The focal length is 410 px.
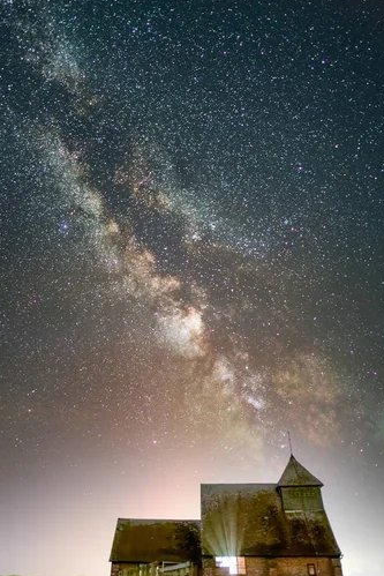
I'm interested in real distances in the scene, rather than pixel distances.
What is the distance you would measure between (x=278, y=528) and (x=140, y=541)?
12.0 m

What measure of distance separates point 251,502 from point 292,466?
5.08 m

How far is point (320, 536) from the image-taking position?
3428 cm

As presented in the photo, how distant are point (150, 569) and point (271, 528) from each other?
2223 cm

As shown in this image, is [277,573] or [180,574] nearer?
[180,574]

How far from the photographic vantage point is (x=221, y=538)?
34329 mm

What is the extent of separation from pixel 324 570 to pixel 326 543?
2.07 meters

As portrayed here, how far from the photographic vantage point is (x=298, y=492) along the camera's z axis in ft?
124

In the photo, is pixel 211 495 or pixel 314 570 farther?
pixel 211 495

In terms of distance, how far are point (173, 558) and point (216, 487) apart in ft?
24.8

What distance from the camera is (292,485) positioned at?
38.2 meters

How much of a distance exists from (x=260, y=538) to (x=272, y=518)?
2.69 m

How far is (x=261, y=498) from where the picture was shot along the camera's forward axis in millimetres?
38778

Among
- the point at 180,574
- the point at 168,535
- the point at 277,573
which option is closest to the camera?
the point at 180,574

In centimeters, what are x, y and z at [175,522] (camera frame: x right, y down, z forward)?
(-155, 2244, 3944)

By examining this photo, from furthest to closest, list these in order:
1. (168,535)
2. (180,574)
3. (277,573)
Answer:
(168,535), (277,573), (180,574)

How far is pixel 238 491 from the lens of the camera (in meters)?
39.8

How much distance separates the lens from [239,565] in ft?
107

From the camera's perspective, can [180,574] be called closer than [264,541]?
Yes

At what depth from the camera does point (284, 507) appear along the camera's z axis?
37344 mm

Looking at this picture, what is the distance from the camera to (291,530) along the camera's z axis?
34.9 metres

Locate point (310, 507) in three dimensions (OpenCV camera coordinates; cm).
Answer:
(1039, 1967, 3707)

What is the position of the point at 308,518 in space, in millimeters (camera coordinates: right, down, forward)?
(9925, 20148, 36138)
